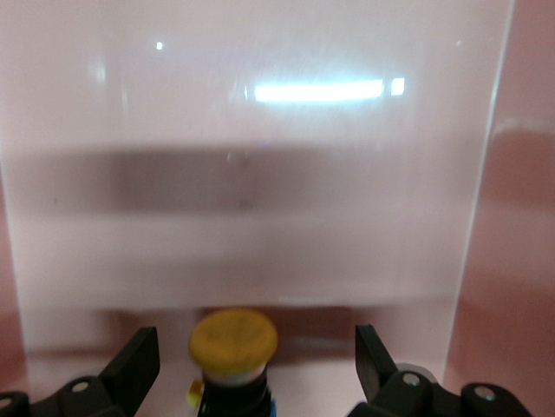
Prompt: How far is the button near (x=232, y=348) from the end of the gripper fingers (cm)?
Response: 1.9 cm, roughly.

